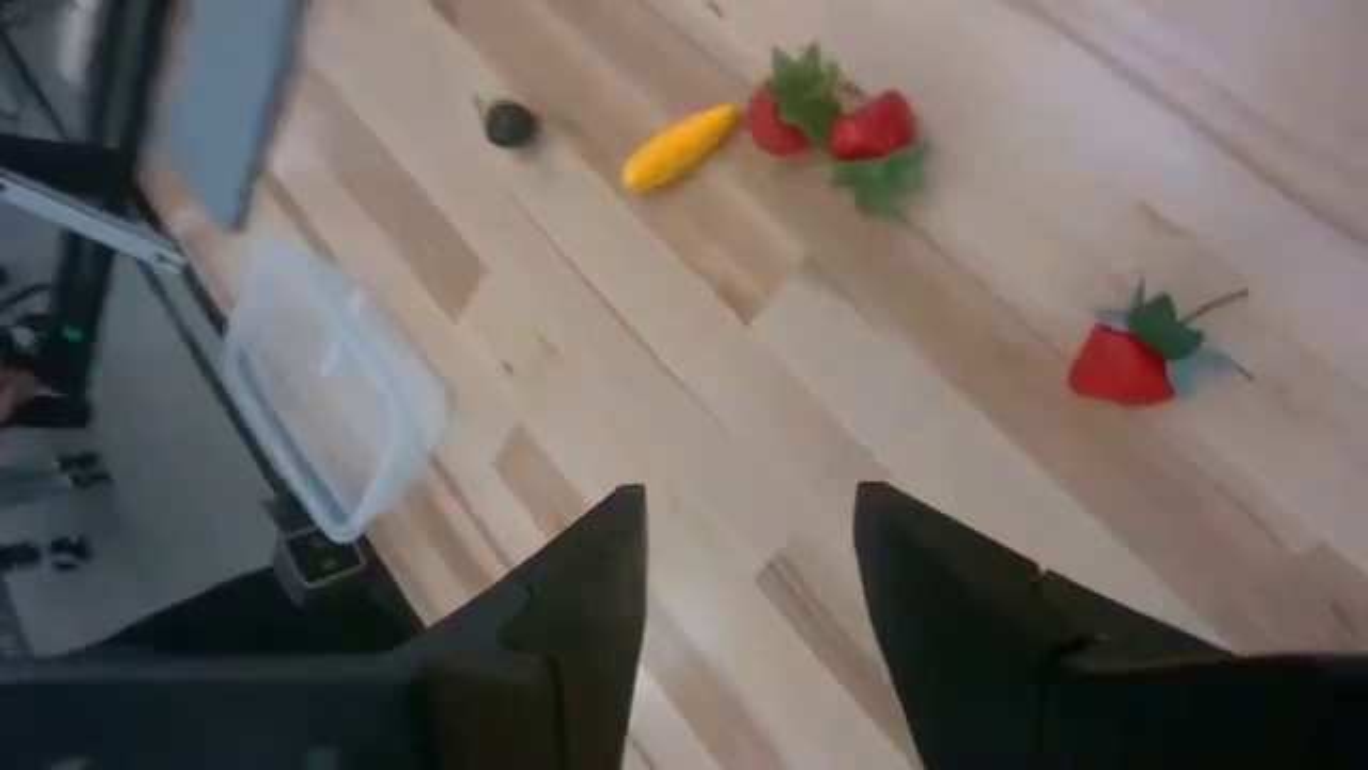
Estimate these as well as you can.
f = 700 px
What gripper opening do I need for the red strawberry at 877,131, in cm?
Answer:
Looks like 1.9 cm.
